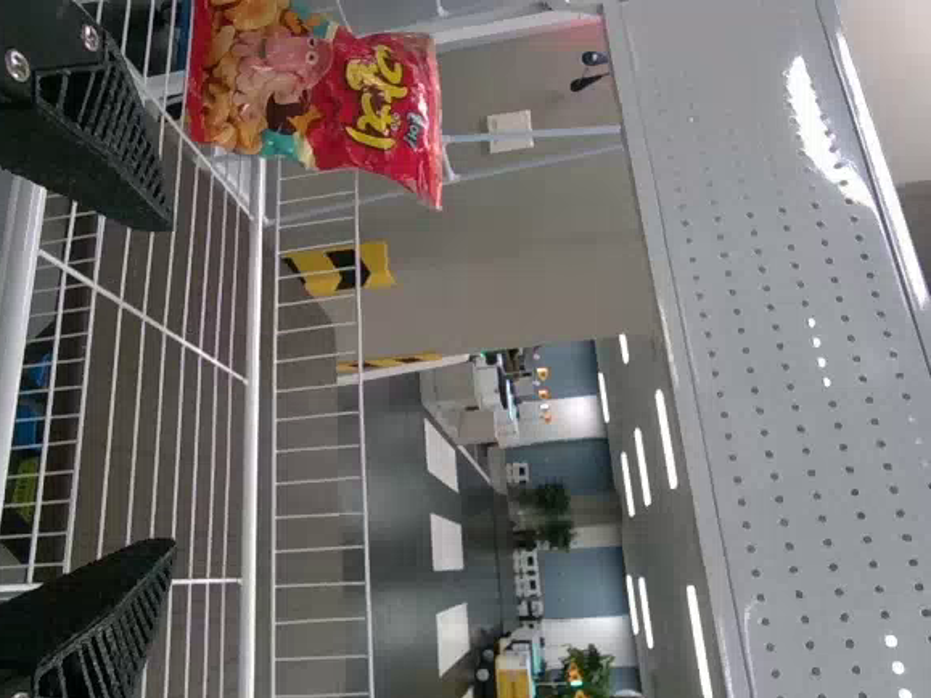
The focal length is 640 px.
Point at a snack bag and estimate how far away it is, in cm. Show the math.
Pixel: (282, 81)
Endpoints: (190, 59), (439, 124)
Size in pixels = sqrt((439 - 190)^2 + (124 - 59)^2) = 257 px
Physical size: about 21.3 cm
Depth = focal length * physical size / size in pixels = 640 * 21.3 / 257 = 53.0 cm
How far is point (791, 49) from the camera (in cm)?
54.2
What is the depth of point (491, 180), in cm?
172.9
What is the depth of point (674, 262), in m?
0.51
